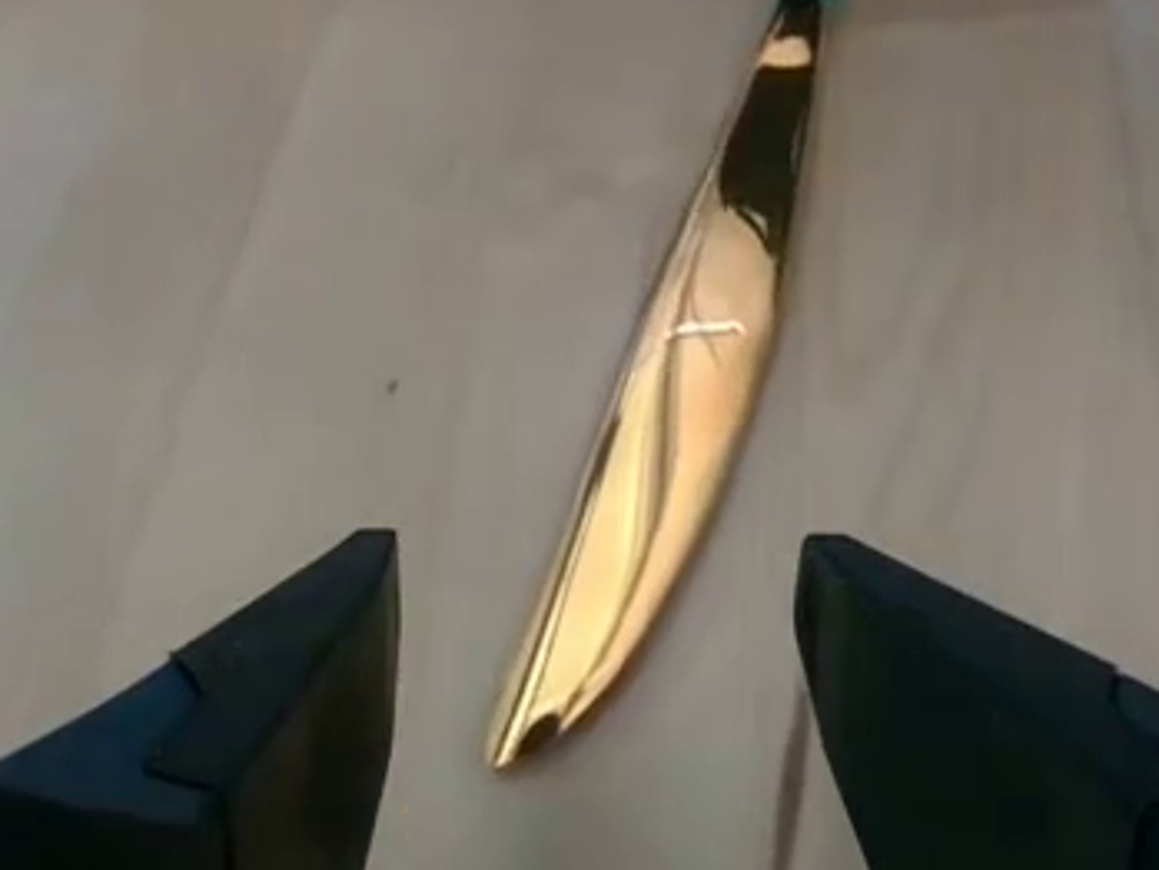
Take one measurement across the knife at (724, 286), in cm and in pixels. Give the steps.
Real span: about 1.8 cm
Edges: (664, 265), (774, 304)
Span in the image = sqrt((774 - 664)^2 + (304 - 265)^2) = 117 px
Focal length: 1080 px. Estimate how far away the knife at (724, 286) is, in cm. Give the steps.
Distance from the camera = focal length * real span / span in the image = 1080 * 1.8 / 117 = 16.6 cm
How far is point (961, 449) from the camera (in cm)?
13.9
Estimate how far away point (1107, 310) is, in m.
0.142
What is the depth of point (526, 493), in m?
0.154
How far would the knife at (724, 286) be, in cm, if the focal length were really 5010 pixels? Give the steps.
Distance from the camera = focal length * real span / span in the image = 5010 * 1.8 / 117 = 77.1 cm
